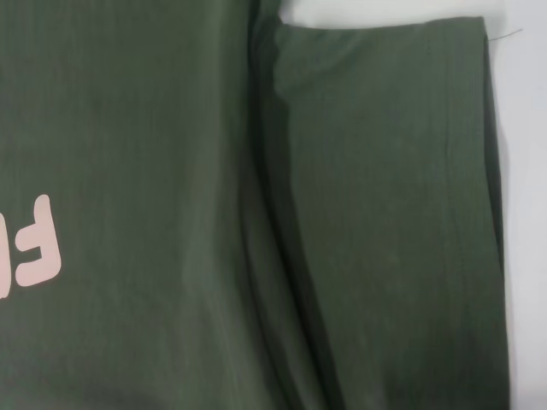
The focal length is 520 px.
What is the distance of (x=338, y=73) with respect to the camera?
0.22 meters

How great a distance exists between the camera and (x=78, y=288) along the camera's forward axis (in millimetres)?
272

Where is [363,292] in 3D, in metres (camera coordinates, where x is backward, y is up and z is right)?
(-0.207, -0.034, 0.034)

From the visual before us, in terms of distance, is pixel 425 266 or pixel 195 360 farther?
pixel 195 360

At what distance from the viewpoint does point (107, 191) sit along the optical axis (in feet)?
0.88

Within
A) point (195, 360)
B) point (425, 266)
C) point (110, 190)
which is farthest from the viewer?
point (110, 190)

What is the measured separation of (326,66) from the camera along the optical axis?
0.22 m

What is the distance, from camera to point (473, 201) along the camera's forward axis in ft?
0.63

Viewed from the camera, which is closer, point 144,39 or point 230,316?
point 230,316

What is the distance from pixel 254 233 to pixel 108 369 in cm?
11.1

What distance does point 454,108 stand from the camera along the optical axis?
0.20m

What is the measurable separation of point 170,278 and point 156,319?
0.83 inches

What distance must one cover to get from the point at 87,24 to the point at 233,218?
0.500 ft

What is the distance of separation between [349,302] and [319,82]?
94 millimetres

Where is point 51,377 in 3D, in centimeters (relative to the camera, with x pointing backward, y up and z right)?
(-27.4, -8.9, -11.9)

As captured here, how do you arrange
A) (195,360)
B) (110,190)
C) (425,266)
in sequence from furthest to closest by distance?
(110,190), (195,360), (425,266)

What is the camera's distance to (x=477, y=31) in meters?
0.20

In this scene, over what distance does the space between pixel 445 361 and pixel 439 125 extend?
88 mm

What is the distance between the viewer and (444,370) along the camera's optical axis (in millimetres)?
192

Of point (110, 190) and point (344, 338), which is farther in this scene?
point (110, 190)

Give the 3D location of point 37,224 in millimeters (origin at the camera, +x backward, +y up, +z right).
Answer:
(-289, -10, -133)

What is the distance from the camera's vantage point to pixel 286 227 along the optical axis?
223 millimetres

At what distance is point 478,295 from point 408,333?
1.16 inches
